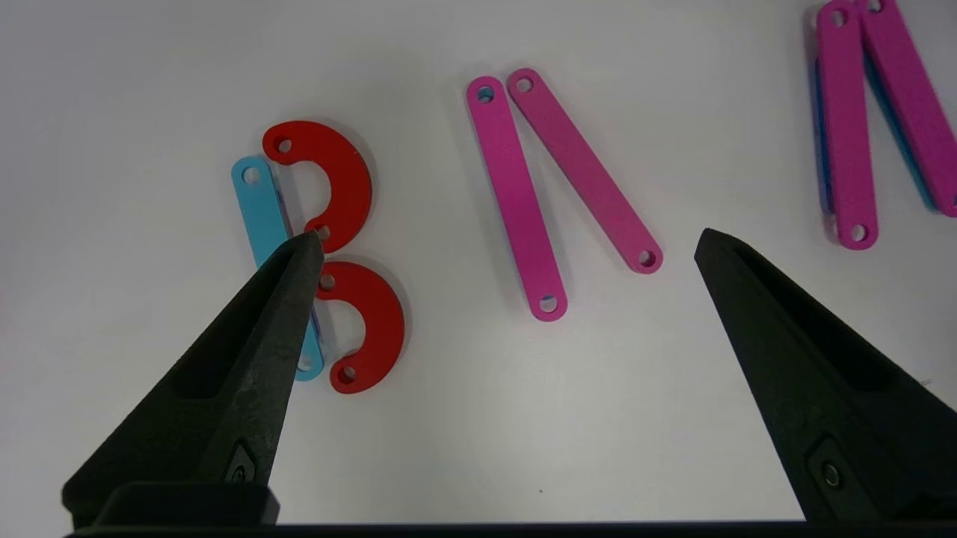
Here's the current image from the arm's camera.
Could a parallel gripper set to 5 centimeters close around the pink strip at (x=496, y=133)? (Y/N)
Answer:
Y
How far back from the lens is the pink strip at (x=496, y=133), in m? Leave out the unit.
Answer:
0.251
